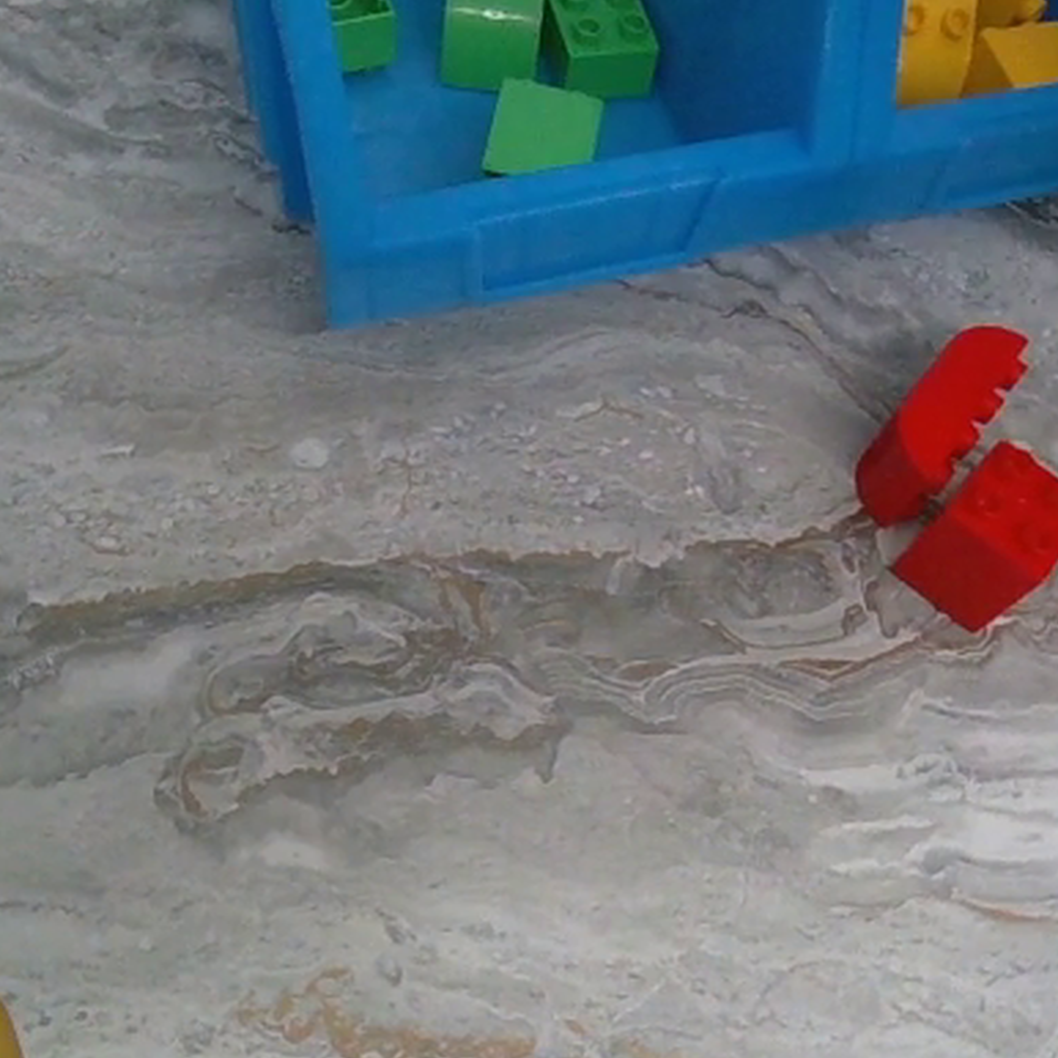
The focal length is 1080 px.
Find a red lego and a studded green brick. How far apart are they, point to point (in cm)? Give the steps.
Red lego: at (922, 442), depth: about 30.2 cm
Studded green brick: at (368, 31), depth: about 34.1 cm
Difference in the image plane: about 21.4 cm
Depth difference = 34.1 - 30.2 = 3.9 cm
Total distance = sqrt(difference in the image plane^2 + depth difference^2) = sqrt(21.4^2 + 3.9^2) = 21.8 cm
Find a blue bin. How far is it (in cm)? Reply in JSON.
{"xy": [771, 138], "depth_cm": 30.0}
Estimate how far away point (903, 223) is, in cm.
37.3
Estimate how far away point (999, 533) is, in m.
0.286
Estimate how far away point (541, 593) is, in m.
0.305
